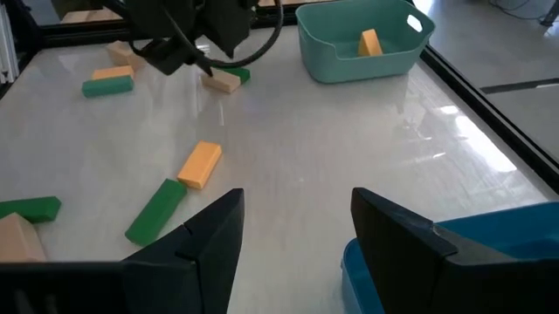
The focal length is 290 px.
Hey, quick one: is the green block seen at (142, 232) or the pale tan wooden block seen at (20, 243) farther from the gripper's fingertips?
the pale tan wooden block
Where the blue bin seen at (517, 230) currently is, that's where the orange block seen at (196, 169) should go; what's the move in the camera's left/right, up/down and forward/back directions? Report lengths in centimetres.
right by 31.4 cm, down by 5.3 cm and back by 7.2 cm
